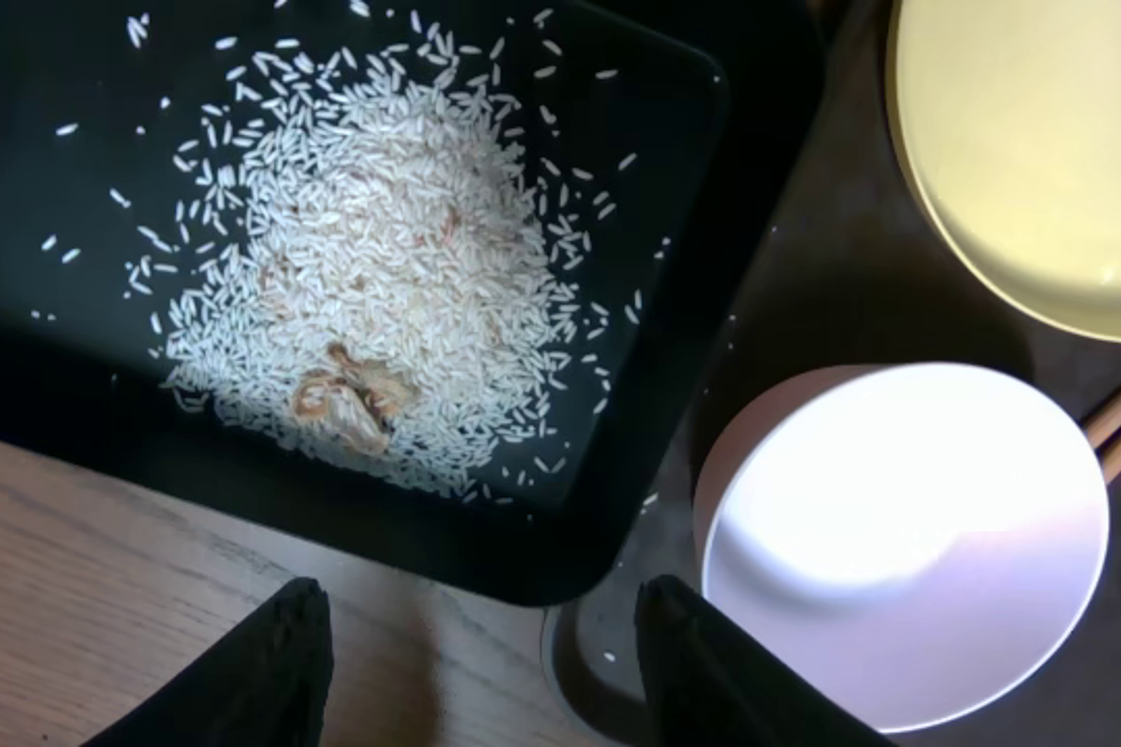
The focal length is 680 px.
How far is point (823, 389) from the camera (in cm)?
19.5
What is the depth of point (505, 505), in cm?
24.2
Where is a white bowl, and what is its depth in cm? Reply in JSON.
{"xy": [904, 507], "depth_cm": 24.3}
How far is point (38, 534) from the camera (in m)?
0.245
